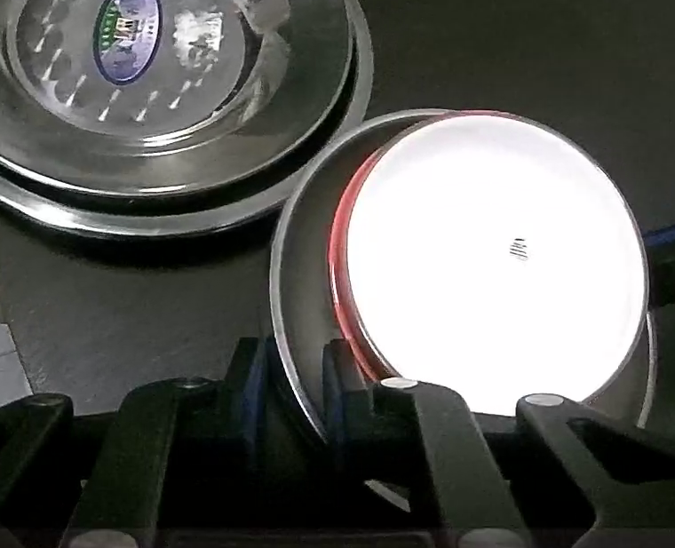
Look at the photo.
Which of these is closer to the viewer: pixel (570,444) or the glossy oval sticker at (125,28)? Pixel (570,444) is in front.
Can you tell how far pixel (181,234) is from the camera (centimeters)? Roughly 18.3 centimeters from the viewpoint.
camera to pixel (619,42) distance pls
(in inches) Approximately 13.5 inches.
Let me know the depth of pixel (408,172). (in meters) 0.166 meters from the camera.
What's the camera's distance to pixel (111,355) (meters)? 0.189 meters.
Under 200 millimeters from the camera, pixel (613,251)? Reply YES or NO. YES
